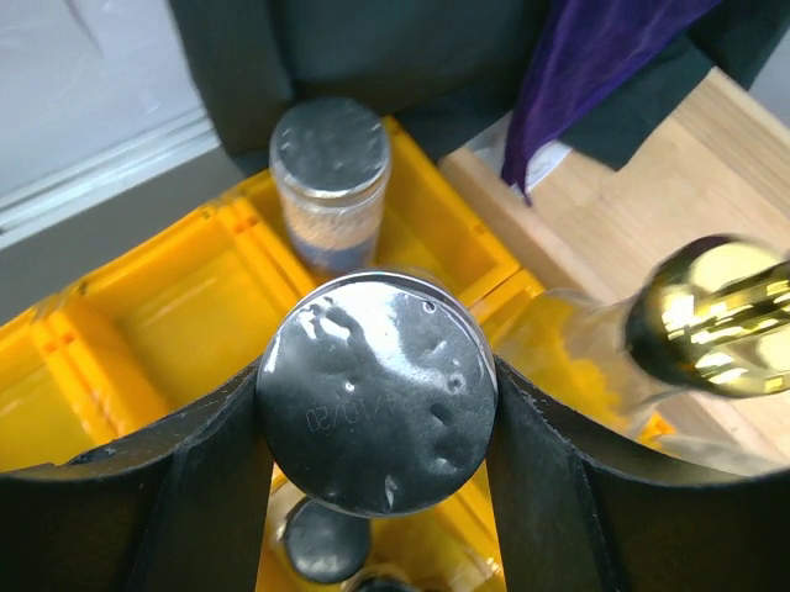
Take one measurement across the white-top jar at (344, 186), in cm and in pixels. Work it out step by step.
Physical size ~ 5.2 cm
Edges: (277, 186), (385, 186)
Apparent size = 385 - 277 = 108 px
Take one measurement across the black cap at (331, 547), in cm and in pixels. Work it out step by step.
Physical size ~ 3.8 cm
Edges: (285, 531), (364, 560)
Apparent size = sqrt((364 - 285)**2 + (560 - 531)**2) = 84 px
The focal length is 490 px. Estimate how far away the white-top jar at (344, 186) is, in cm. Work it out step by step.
Distance = focal length * physical size / apparent size = 490 * 5.2 / 108 = 23.6 cm
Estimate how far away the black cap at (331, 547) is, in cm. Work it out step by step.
Distance = focal length * physical size / apparent size = 490 * 3.8 / 84 = 22.2 cm
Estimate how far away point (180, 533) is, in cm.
7.2
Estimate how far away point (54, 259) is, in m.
0.357
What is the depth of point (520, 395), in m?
0.107
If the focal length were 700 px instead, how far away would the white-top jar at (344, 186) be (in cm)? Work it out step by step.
Distance = focal length * physical size / apparent size = 700 * 5.2 / 108 = 33.7 cm
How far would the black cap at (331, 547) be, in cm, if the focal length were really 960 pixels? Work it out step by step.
Distance = focal length * physical size / apparent size = 960 * 3.8 / 84 = 43.4 cm
